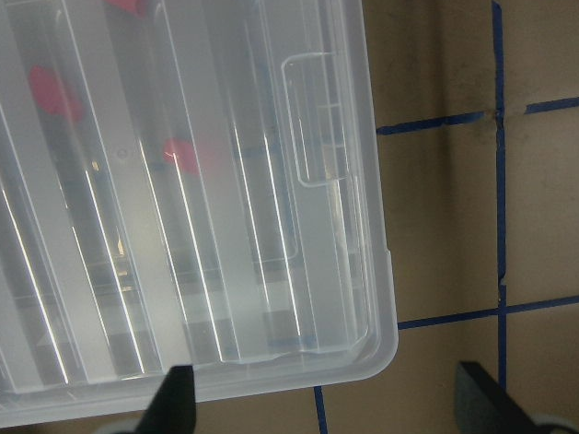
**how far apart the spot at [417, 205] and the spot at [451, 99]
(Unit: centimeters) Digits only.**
12.1

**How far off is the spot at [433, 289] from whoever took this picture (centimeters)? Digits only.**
51.4

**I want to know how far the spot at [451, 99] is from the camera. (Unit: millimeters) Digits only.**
454

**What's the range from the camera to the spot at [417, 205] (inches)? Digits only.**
19.1

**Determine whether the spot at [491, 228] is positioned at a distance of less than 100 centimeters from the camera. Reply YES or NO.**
YES

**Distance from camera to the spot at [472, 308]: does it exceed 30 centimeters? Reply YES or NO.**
YES

